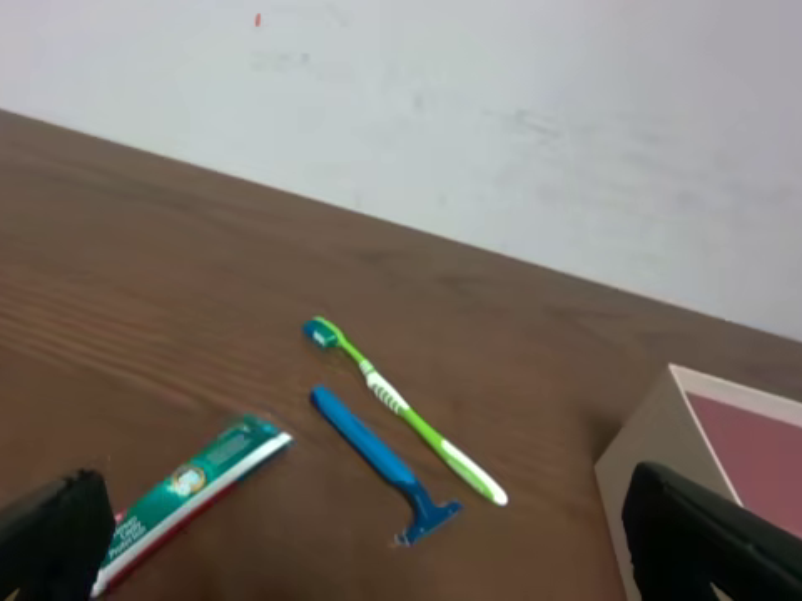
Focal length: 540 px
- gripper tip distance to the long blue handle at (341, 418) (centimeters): 23.7
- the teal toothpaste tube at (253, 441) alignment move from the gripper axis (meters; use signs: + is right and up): [-0.056, -0.127]
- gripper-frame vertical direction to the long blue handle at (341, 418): down
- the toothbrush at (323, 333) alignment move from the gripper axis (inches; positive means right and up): [-0.9, -4.9]
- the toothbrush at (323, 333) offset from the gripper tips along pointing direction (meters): 0.278
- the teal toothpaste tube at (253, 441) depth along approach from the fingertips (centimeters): 16.2
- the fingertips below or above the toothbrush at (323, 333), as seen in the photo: below
